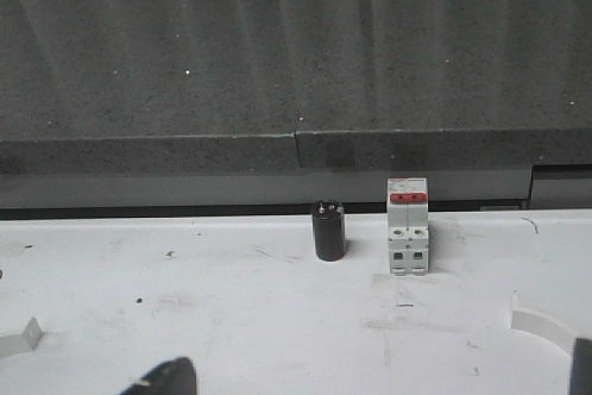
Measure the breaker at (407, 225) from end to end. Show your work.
Actual size ≈ 8.4 cm
Edge pixels: (406, 178), (409, 272)
Size in pixels = √((409 - 406)² + (272 - 178)²) = 94 px
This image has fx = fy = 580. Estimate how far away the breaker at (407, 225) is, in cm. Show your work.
Distance = focal length · actual size / size in pixels = 580 · 8.4 / 94 = 51.8 cm
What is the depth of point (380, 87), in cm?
61.6
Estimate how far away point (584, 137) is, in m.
0.53
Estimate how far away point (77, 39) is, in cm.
76.6
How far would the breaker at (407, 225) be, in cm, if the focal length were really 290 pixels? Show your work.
Distance = focal length · actual size / size in pixels = 290 · 8.4 / 94 = 25.9 cm
